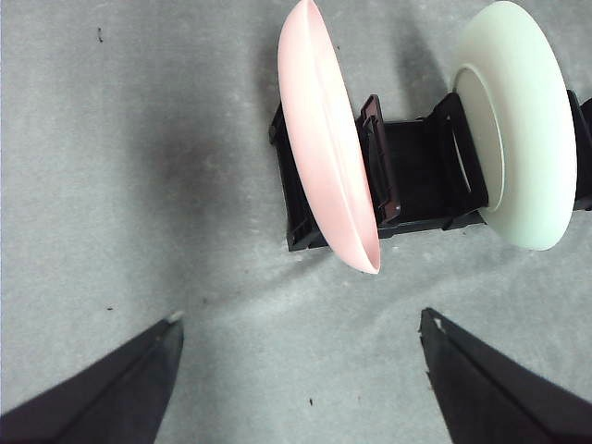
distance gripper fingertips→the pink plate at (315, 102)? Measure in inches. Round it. 6in
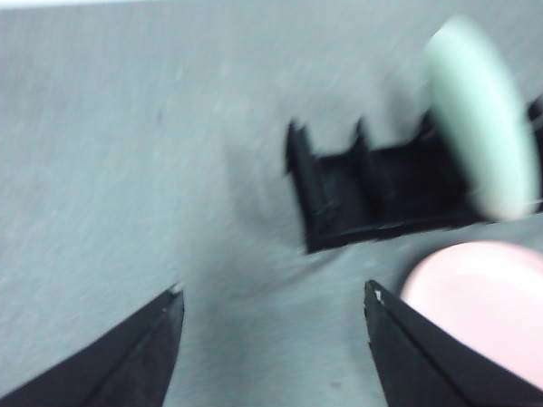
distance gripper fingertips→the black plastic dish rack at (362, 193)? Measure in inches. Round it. 14in
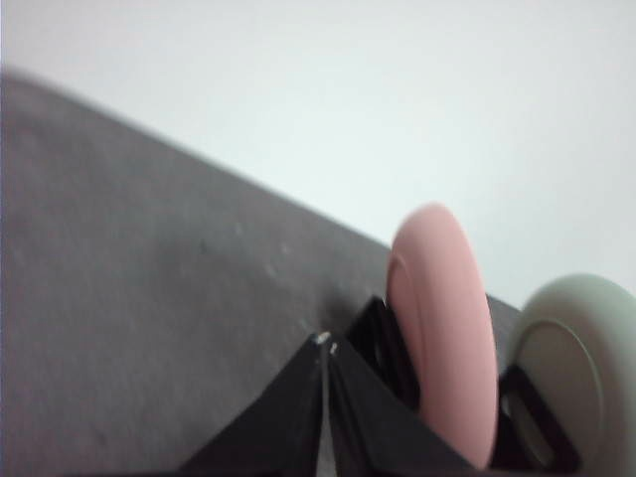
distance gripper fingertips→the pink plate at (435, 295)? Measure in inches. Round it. 6in
